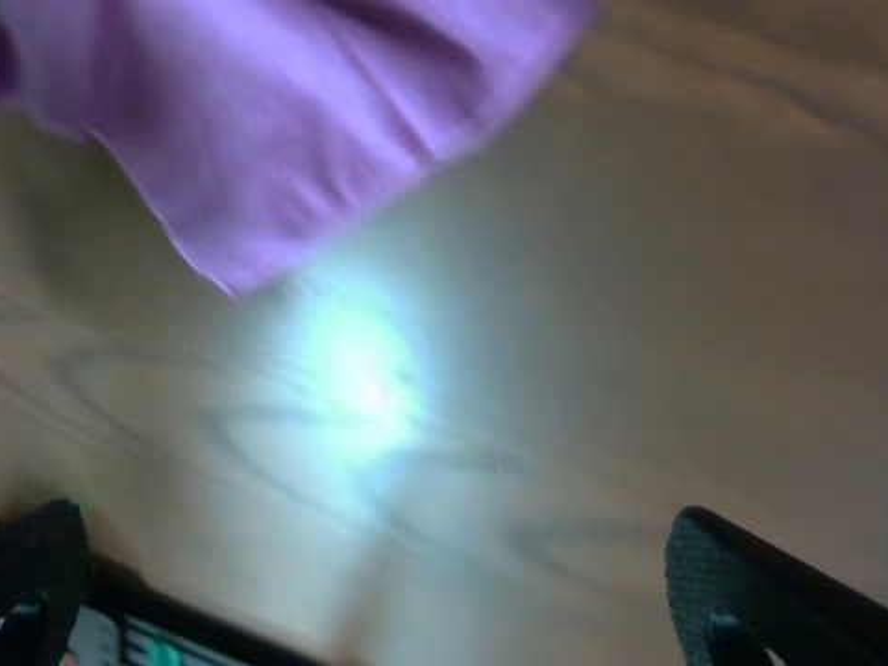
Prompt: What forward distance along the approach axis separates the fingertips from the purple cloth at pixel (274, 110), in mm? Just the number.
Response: 230

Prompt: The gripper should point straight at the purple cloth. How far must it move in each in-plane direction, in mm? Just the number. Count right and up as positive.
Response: [-47, 48]

